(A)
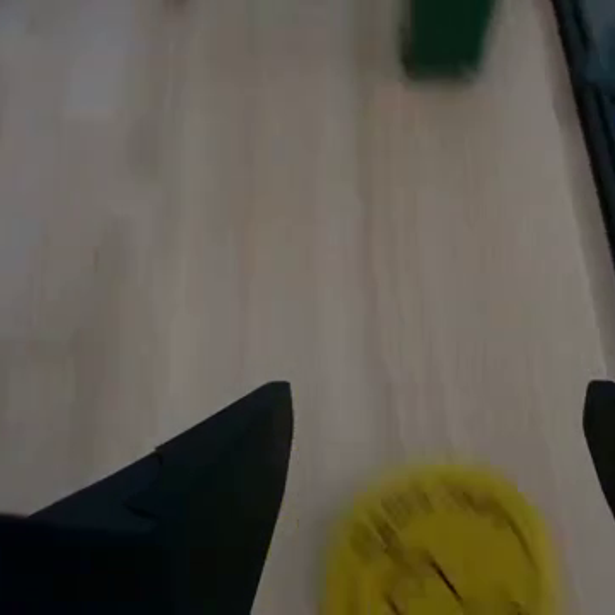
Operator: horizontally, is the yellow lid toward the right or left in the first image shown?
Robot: right
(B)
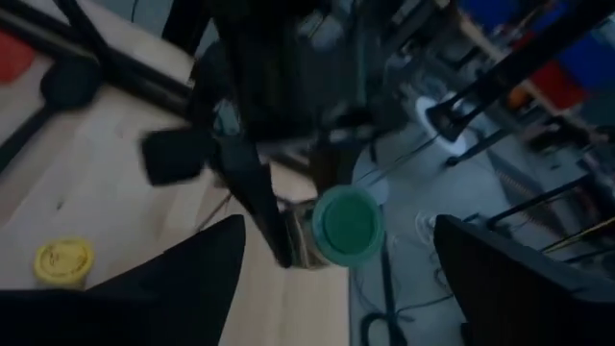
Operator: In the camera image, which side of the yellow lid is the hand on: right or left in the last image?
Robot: right
